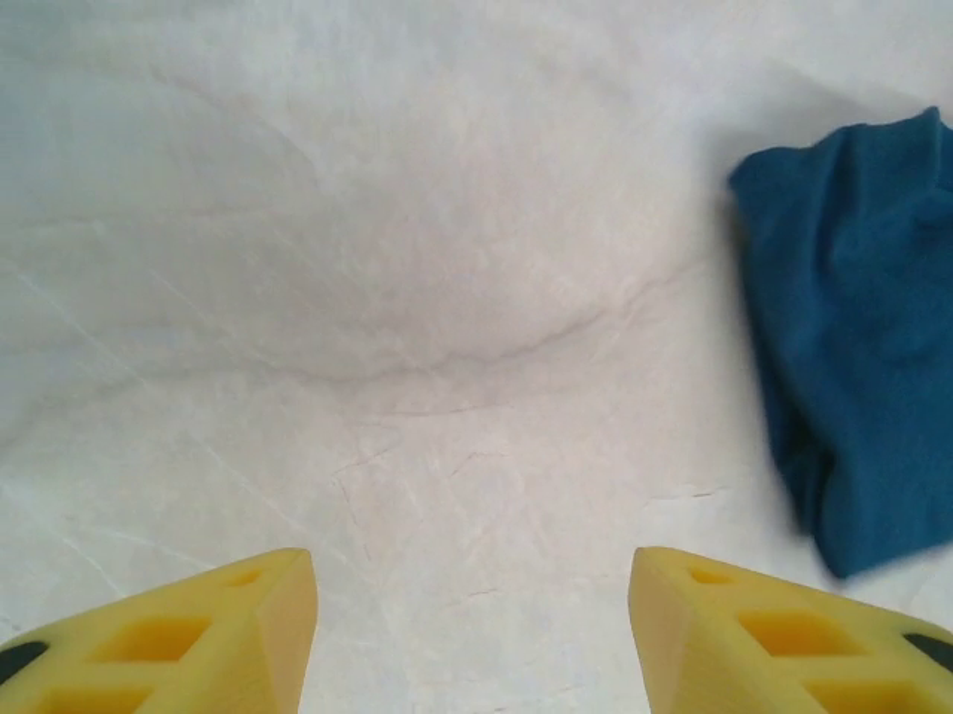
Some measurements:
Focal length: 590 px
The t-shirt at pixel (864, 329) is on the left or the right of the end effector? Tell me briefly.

From the hand's current position, the t-shirt at pixel (864, 329) is to the right.

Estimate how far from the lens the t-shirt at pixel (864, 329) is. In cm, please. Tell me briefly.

The estimated depth of the t-shirt at pixel (864, 329) from the camera is 21.8 cm.

